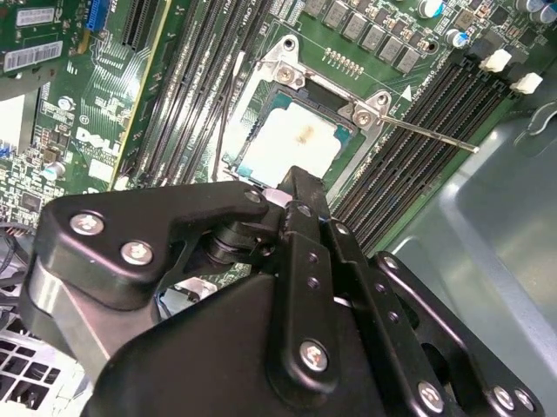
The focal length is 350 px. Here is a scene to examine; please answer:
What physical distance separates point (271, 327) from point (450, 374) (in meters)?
0.058

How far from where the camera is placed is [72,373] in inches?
9.55

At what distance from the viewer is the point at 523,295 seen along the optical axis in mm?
139

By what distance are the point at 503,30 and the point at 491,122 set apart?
0.045m

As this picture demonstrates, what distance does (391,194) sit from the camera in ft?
0.683

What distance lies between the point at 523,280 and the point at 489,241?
2.7 centimetres

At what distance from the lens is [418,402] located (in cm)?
6.4

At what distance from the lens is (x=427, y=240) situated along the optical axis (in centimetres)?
20.3

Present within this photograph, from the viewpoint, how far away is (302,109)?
180 mm

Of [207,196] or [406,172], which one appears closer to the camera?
[207,196]

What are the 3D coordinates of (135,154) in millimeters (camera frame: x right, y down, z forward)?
(-79, -29, 190)

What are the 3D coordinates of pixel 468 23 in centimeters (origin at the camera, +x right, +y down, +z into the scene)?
(9.0, -8.6, 16.0)

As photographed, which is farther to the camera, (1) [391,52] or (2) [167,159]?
(2) [167,159]

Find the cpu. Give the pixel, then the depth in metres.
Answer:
(292,138), 0.187 metres

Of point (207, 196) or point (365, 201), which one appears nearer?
point (207, 196)

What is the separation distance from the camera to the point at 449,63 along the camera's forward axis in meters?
0.168

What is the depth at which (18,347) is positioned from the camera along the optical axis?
0.239 metres

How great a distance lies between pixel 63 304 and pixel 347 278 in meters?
0.071
